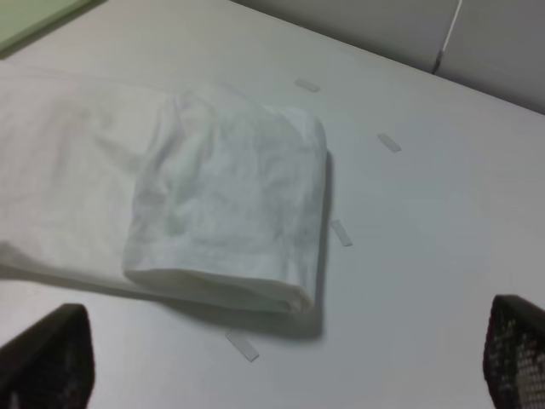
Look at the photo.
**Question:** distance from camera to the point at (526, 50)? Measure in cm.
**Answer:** 62.2 centimetres

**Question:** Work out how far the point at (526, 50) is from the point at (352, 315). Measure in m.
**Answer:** 0.408 metres

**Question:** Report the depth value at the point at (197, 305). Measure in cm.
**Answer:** 42.4 centimetres

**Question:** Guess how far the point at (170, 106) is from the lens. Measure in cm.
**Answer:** 47.2 centimetres

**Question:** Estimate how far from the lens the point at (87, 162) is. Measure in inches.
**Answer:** 19.8 inches

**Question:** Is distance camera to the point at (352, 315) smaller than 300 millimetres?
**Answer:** no

